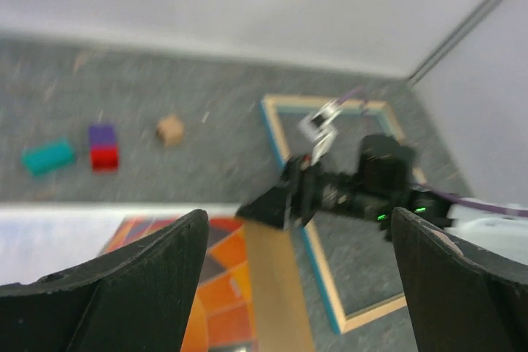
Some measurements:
<question>depth of the teal block near (47, 157)</question>
<answer>Somewhere near 16 inches.</answer>
<question>For this image, determine the depth of the purple-and-red block near (103, 146).</question>
<answer>Maybe 17 inches.</answer>
